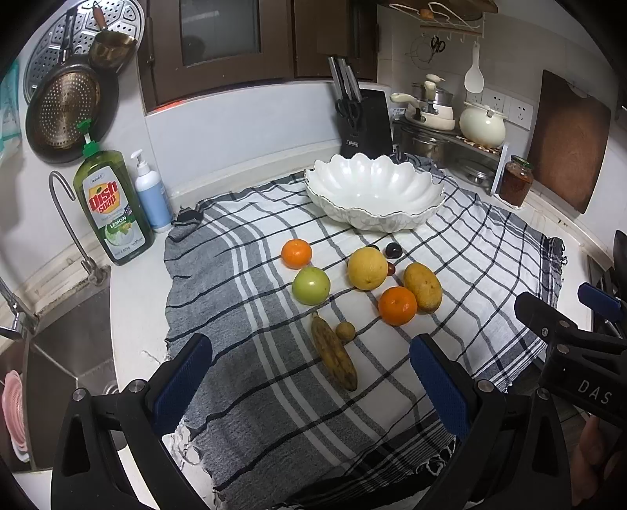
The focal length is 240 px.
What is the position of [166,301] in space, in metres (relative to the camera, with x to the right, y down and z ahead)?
(-0.224, 0.054, 0.324)

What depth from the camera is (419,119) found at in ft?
1.995

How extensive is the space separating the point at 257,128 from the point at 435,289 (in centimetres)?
53.0

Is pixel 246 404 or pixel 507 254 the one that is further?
pixel 507 254

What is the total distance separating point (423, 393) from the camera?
22.2cm

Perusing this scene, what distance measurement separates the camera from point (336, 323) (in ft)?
0.960

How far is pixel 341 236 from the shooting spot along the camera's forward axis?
16.45 inches

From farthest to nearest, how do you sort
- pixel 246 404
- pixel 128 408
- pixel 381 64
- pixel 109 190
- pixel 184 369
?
1. pixel 381 64
2. pixel 109 190
3. pixel 246 404
4. pixel 184 369
5. pixel 128 408

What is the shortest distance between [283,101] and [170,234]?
0.424 metres

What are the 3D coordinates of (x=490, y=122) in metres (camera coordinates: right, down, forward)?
(0.526, -0.422, 0.461)

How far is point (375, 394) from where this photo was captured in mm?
225

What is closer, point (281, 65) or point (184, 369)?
point (184, 369)

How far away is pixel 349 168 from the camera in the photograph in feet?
1.768

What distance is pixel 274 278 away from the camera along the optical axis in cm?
35.1

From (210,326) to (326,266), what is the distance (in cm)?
19.0

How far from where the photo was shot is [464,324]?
0.905 ft

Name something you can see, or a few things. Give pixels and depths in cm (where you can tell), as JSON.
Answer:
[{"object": "green dish-soap bottle", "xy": [114, 204], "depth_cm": 31.6}, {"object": "white pump bottle", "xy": [151, 192], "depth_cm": 38.8}, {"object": "steel sink", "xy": [59, 353]}]

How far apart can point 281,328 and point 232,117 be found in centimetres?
48.2
